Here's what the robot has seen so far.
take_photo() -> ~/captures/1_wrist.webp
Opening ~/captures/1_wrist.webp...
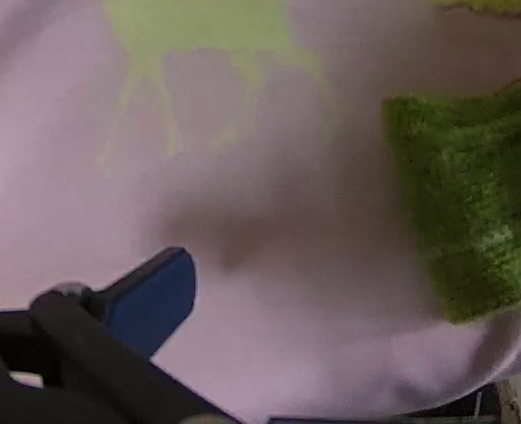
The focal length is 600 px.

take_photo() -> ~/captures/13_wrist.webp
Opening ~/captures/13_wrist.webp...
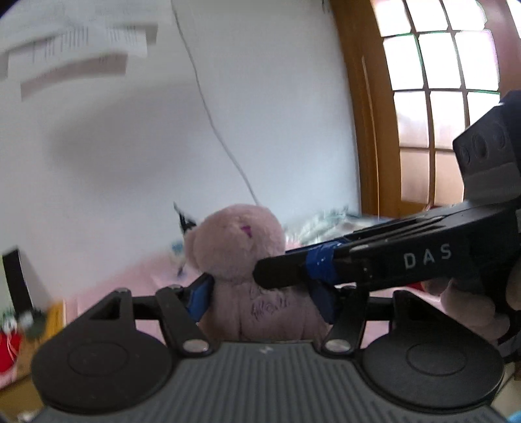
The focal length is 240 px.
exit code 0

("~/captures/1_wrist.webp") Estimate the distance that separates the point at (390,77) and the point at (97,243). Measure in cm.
10.9 cm

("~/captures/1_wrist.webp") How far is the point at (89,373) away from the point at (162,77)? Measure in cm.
13.4 cm

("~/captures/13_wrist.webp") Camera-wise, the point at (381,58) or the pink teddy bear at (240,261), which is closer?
the pink teddy bear at (240,261)

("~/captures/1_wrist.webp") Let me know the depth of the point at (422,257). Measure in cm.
17.3 cm

